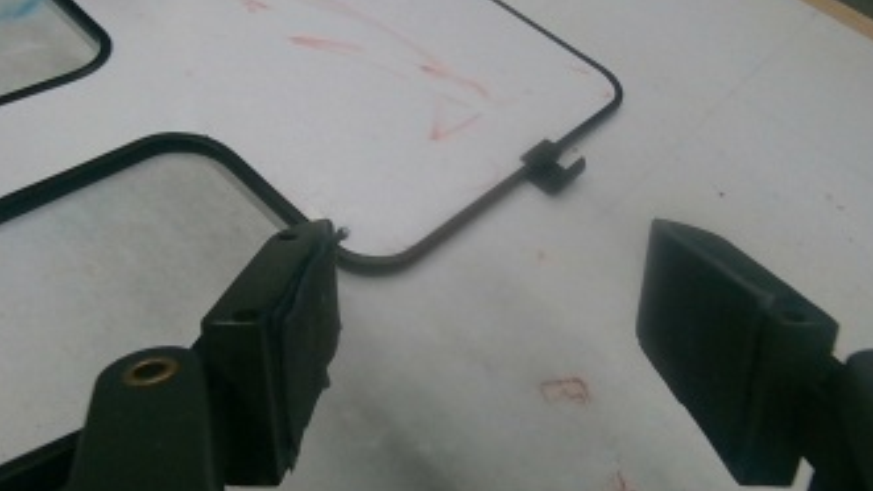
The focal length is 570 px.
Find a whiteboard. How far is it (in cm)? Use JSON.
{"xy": [307, 59], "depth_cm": 21.5}
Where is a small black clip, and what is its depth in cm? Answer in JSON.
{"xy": [552, 175], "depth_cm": 20.5}
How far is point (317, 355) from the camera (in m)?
0.090
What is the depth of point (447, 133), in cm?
20.6
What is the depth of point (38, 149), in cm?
16.4
